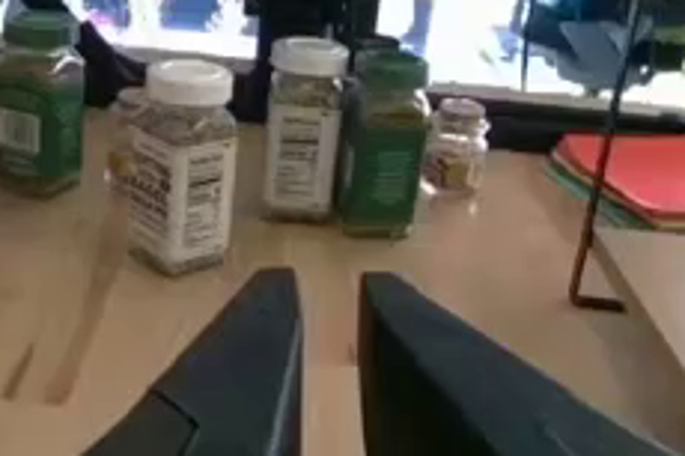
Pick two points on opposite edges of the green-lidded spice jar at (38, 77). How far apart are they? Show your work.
Actual size ≈ 10.9 cm
Endpoints: (38, 13), (38, 195)
Size in pixels = 195 - 13 = 182 px
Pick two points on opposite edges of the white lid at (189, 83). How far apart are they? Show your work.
Actual size ≈ 4.2 cm
Endpoints: (147, 83), (230, 83)
Size in pixels = 230 - 147 = 83 px
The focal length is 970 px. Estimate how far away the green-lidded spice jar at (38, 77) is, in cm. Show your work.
Depth = focal length · actual size / size in pixels = 970 · 10.9 / 182 = 58.1 cm
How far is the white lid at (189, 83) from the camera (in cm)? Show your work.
Depth = focal length · actual size / size in pixels = 970 · 4.2 / 83 = 49.1 cm
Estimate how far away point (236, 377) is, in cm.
7.7
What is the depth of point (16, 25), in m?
0.57
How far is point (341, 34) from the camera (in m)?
0.72
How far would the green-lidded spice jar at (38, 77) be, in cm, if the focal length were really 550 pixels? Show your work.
Depth = focal length · actual size / size in pixels = 550 · 10.9 / 182 = 32.9 cm
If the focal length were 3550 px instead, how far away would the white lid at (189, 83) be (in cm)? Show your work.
Depth = focal length · actual size / size in pixels = 3550 · 4.2 / 83 = 179.6 cm
